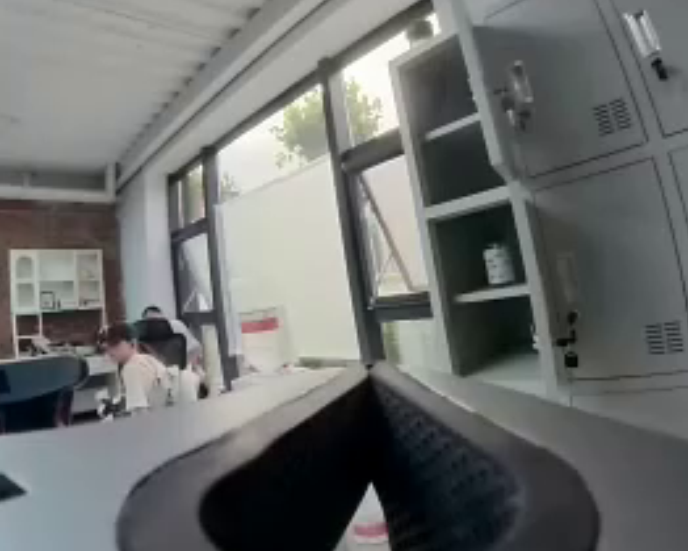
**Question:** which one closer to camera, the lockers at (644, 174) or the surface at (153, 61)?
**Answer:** the lockers at (644, 174)

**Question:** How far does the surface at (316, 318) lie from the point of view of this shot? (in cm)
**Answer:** 258.6 cm

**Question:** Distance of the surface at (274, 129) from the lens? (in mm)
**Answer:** 2808 mm

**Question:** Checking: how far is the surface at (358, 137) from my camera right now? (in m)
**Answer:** 2.202 m

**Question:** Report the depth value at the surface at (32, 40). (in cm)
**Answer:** 187.8 cm

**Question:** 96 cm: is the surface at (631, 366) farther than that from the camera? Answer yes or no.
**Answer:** no

